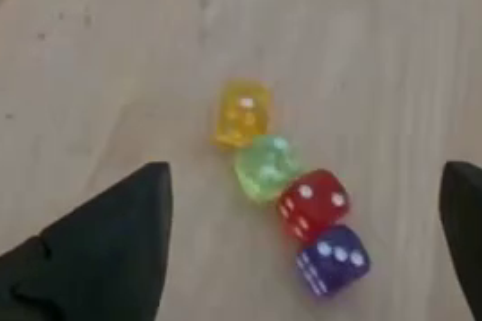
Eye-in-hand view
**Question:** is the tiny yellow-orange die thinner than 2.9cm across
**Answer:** yes

